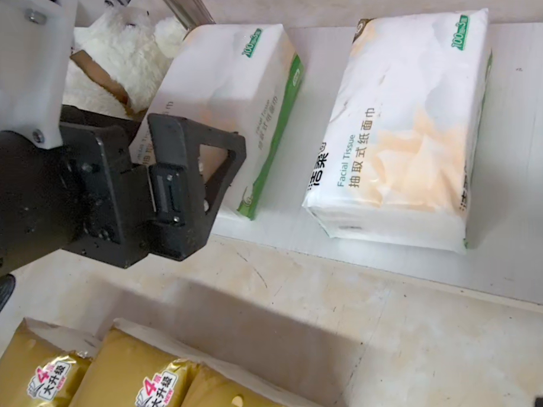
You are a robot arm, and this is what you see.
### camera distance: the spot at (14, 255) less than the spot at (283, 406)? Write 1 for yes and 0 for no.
1

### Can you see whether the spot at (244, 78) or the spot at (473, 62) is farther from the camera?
The spot at (244, 78)

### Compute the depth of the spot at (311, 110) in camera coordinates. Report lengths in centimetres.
33.0 cm

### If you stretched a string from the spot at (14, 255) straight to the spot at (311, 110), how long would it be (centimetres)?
21.5 cm

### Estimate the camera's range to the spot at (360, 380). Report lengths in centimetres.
28.4 cm

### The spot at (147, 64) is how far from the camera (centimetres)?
47.9 cm

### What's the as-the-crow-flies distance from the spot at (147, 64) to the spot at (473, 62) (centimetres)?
36.8 cm

